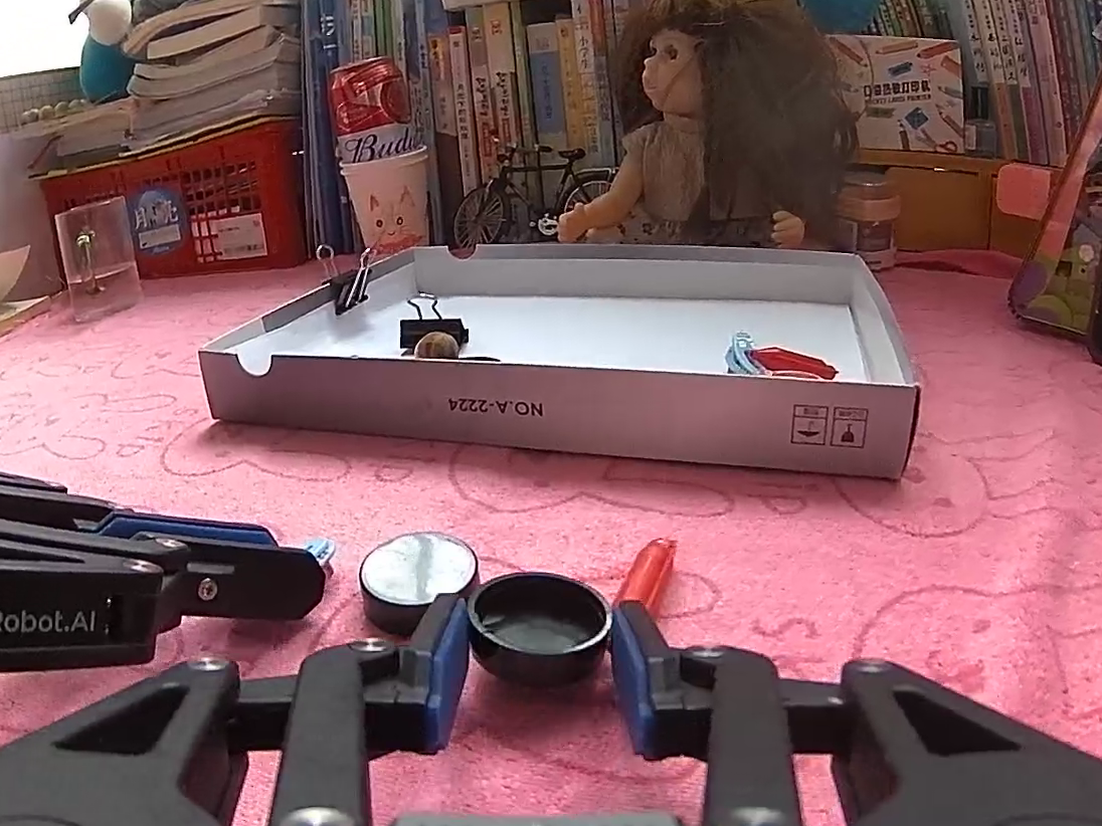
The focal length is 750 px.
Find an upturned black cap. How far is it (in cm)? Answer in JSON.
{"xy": [540, 625], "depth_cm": 16.1}
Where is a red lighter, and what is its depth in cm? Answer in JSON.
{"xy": [646, 570], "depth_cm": 19.7}
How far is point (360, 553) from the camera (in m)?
0.232
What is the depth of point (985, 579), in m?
0.191
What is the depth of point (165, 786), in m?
0.057
